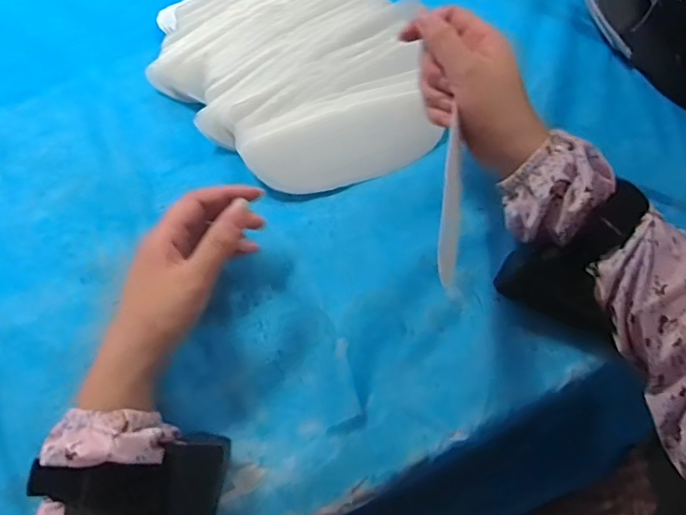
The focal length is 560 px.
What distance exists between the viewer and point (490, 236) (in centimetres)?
43.8

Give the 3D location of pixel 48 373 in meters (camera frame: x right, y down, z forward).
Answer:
(-0.208, 0.082, 0.392)

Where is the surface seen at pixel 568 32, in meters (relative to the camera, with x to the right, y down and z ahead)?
(0.212, -0.211, 0.523)

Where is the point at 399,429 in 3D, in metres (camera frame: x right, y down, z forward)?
(0.039, 0.118, 0.381)

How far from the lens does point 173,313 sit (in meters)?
0.332

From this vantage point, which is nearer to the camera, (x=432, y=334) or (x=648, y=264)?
(x=648, y=264)

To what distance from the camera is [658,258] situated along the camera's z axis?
0.354 metres

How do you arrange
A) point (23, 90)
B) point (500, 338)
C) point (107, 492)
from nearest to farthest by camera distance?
point (107, 492)
point (500, 338)
point (23, 90)

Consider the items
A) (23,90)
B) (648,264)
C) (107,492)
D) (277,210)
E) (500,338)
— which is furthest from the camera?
(23,90)

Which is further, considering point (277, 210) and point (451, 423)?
point (277, 210)

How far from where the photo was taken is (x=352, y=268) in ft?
1.383

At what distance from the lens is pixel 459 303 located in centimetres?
41.4

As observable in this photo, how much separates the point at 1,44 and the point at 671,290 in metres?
0.584

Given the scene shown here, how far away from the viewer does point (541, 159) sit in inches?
14.34

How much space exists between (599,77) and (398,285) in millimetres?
273

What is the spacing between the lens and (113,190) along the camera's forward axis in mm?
449

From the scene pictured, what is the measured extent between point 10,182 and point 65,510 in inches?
10.83

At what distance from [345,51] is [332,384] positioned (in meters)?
0.279

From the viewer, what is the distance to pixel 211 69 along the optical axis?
0.465 metres

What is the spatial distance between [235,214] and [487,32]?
214mm

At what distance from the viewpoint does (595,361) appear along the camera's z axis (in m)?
0.398

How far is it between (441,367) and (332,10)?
31.8cm

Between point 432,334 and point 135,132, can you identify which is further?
point 135,132
